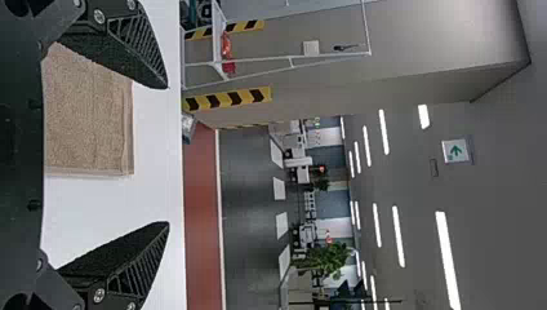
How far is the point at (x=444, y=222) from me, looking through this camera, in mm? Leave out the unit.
3625
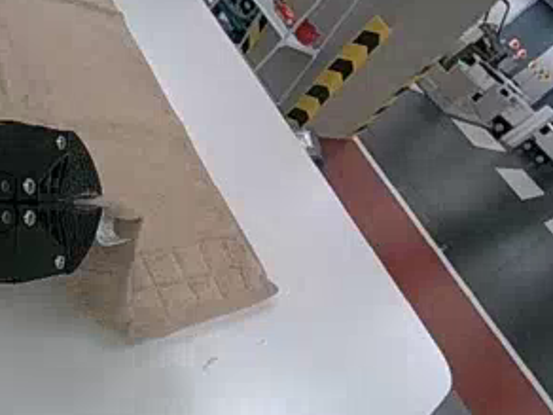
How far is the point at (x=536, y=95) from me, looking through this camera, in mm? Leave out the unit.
11644
